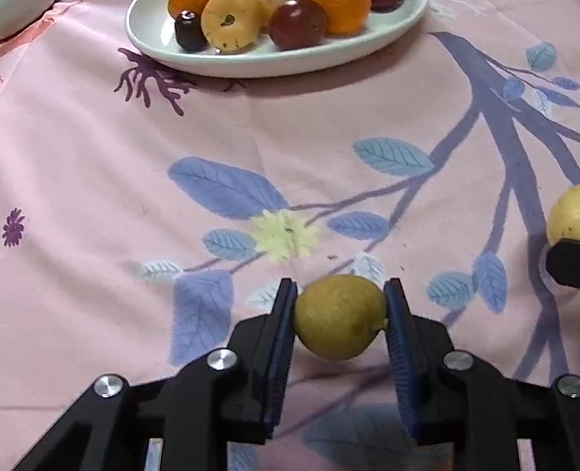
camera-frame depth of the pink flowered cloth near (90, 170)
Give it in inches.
The depth is 9 inches.

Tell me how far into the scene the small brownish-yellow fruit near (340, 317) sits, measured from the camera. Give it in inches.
4 inches or so.

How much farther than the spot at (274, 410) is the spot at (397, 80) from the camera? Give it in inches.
6 inches, approximately.

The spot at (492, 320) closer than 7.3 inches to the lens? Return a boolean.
True

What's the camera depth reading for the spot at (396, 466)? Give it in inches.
Depth: 5 inches.

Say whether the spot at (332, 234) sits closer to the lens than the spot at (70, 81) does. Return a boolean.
True

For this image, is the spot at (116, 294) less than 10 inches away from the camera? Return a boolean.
True

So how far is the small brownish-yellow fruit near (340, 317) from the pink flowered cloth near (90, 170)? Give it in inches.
Somewhere around 7 inches.

